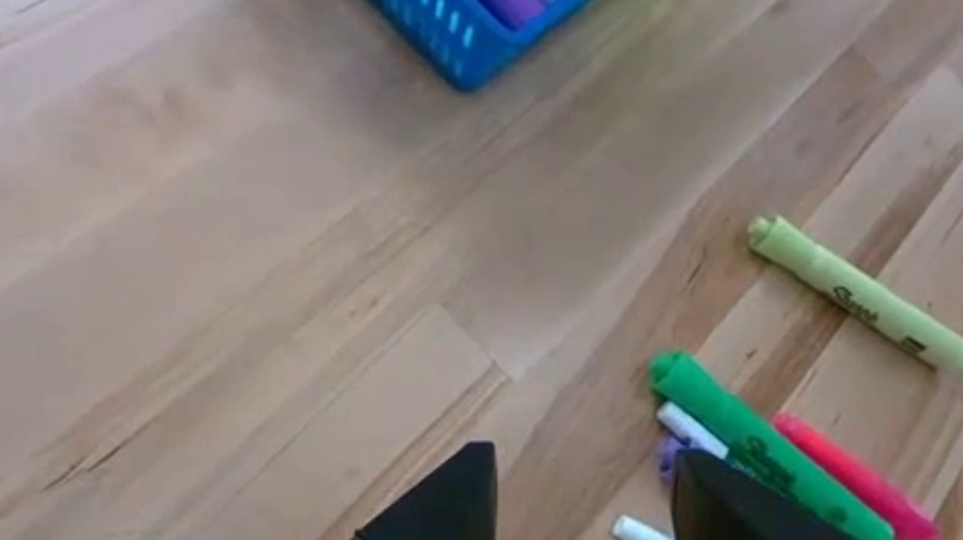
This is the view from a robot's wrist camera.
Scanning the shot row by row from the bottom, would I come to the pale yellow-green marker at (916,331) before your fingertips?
No.
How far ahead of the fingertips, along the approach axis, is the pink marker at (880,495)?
Around 17.4 cm.
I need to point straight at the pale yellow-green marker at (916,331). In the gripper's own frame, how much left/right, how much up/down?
Right 16.4 cm, down 4.7 cm.
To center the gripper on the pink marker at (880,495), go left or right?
Right.
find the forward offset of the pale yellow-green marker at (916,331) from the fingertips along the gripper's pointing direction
Around 22.0 cm.
